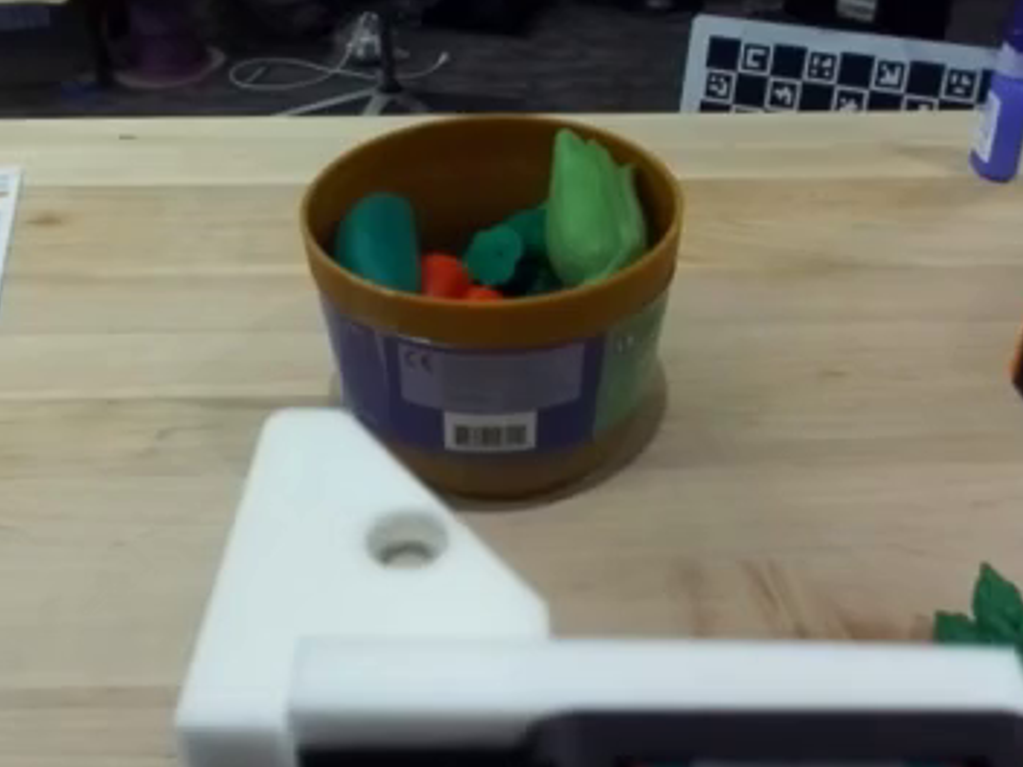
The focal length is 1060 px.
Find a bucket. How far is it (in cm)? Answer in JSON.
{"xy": [507, 390], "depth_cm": 37.2}
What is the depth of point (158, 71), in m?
3.02
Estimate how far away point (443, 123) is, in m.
0.45
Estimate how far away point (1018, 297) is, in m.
0.51
